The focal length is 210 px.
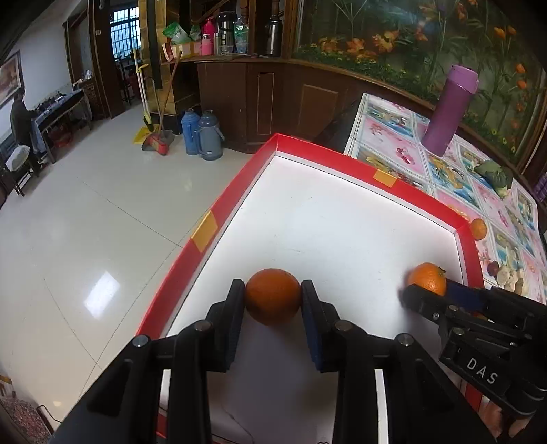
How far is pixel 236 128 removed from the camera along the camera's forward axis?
1.436m

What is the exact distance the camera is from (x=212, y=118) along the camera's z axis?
4.302ft

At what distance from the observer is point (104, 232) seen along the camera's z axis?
3.468 feet

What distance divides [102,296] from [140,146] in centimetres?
146.3

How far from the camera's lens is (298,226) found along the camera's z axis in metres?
0.174

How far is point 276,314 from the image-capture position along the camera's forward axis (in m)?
0.101

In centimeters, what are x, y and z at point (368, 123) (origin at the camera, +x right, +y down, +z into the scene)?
(18.6, -19.6, 35.6)

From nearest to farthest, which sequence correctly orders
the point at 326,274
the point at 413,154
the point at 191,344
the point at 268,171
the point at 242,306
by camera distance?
the point at 191,344, the point at 242,306, the point at 326,274, the point at 268,171, the point at 413,154

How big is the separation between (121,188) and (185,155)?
22.83 inches

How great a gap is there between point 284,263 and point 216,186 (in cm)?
128.1

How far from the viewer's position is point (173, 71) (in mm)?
1187

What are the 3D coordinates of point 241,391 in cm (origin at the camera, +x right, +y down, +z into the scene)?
(-1.9, 9.9, 9.5)

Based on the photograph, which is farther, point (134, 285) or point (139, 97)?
point (139, 97)

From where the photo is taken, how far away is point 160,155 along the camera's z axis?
1.571 meters

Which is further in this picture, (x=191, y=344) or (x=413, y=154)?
(x=413, y=154)

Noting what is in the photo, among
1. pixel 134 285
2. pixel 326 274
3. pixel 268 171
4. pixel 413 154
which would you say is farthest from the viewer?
pixel 134 285

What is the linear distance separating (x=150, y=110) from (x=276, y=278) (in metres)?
2.305

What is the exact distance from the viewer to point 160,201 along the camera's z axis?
4.064 ft

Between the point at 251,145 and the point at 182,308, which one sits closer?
the point at 182,308

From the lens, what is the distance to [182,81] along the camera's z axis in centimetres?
145.4

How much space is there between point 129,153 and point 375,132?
6.761ft

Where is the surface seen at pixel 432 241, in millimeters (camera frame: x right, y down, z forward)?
(175, 20, 186)

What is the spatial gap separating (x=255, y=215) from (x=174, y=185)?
4.485 ft
